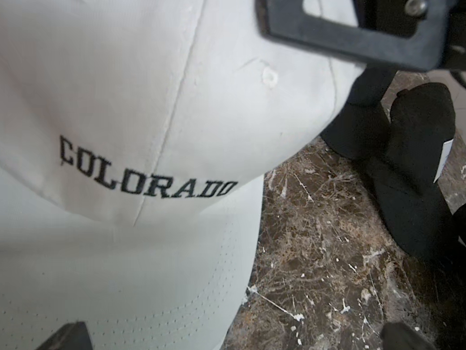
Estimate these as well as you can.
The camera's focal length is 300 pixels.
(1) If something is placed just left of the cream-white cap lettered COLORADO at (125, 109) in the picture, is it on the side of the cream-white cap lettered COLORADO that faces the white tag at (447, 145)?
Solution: no
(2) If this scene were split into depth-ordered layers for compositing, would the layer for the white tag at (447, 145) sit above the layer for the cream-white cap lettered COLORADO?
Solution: no
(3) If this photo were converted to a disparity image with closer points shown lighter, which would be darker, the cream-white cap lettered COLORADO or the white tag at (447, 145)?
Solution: the white tag
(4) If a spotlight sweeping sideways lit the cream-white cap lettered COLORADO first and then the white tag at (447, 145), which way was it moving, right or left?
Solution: right
